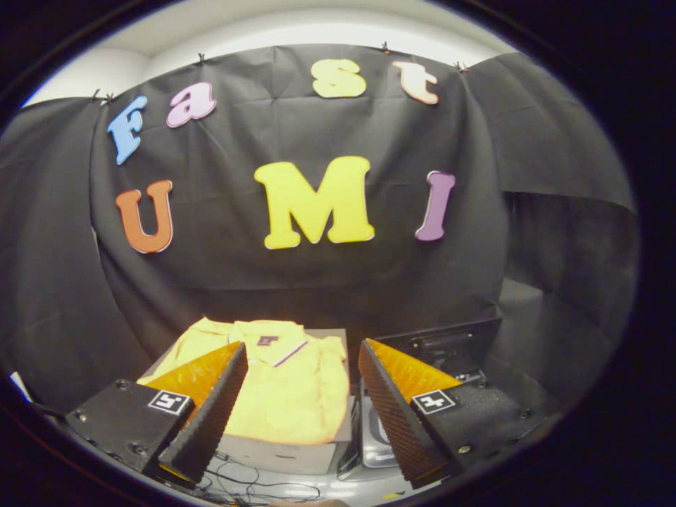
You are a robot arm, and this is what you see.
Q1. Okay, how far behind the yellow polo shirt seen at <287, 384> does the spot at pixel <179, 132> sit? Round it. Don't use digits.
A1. twenty-six centimetres

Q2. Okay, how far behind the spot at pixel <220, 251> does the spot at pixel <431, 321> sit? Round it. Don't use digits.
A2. twenty-one centimetres

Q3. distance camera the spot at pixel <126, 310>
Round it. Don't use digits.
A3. sixty-four centimetres

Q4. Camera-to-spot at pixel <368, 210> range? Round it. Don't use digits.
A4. seventy-two centimetres

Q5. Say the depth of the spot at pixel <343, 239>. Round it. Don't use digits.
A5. seventy-three centimetres

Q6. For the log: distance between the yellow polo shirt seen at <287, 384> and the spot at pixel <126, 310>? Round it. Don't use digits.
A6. ninety-five centimetres

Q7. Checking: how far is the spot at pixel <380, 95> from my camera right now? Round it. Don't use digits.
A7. fifty-nine centimetres

